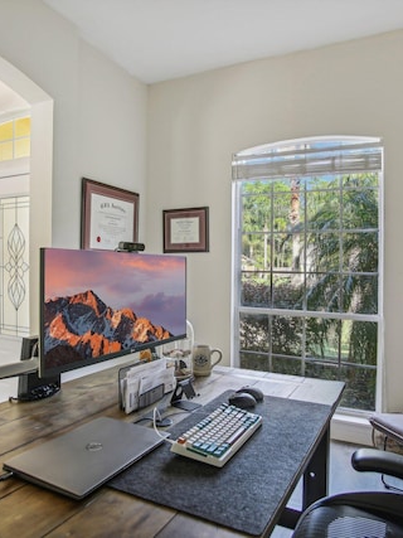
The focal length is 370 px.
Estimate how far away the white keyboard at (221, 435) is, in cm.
109.9
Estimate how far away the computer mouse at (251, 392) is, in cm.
150.6
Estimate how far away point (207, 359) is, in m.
1.881
